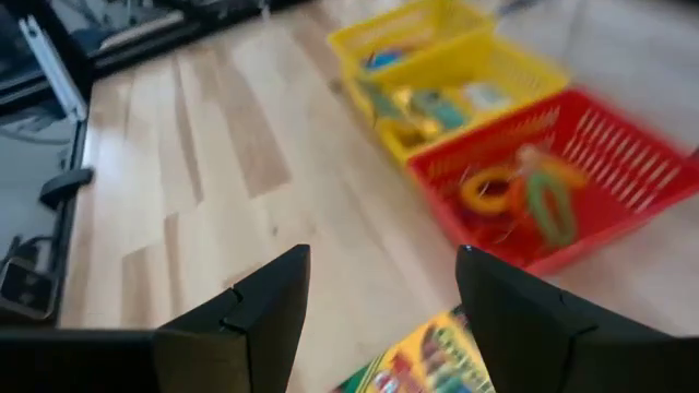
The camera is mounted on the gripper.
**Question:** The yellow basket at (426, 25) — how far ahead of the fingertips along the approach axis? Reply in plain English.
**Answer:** The forward distance from the fingertips along the tool axis to the yellow basket at (426, 25) is 38.7cm.

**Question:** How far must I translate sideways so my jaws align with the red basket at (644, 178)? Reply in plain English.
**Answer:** Lining my fingers up with the red basket at (644, 178) takes a sideways move of 19.6cm to the right.

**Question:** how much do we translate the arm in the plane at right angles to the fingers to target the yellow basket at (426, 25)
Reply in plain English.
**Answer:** The horizontal and vertical correction to target the yellow basket at (426, 25) is 8.4cm to the right and 10.3cm up.

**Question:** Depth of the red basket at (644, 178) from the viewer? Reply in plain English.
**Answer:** The camera is separated from the red basket at (644, 178) by 24.6cm.

